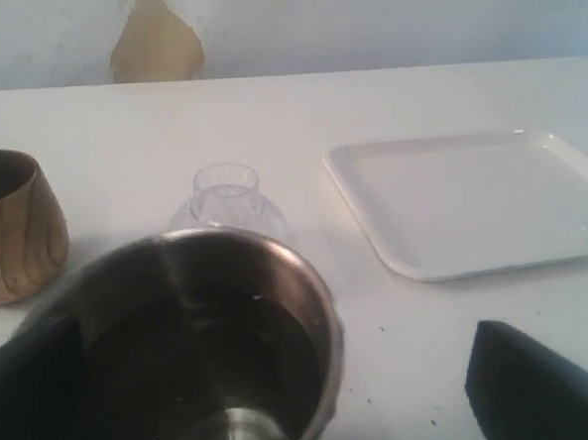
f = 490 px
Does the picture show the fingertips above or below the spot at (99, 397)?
above

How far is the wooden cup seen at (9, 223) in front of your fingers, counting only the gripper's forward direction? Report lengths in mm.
147 mm

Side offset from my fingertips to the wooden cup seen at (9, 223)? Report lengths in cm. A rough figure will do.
left: 14 cm

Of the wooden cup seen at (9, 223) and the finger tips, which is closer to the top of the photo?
the wooden cup seen at (9, 223)

